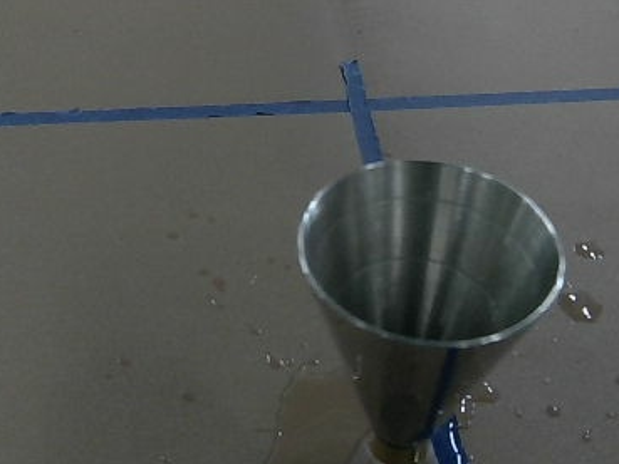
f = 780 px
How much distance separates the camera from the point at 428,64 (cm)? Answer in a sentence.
The point at 428,64 sits 40.4cm from the camera.
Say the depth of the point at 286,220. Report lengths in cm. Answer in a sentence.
Along the camera's viewing axis, the point at 286,220 is 31.6cm out.
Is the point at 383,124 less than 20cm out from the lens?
Nope
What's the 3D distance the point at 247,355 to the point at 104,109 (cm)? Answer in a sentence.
Taking depth into account, the point at 247,355 and the point at 104,109 are 16.4cm apart.
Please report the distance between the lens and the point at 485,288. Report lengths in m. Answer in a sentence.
The depth of the point at 485,288 is 0.158m.
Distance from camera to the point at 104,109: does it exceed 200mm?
Yep
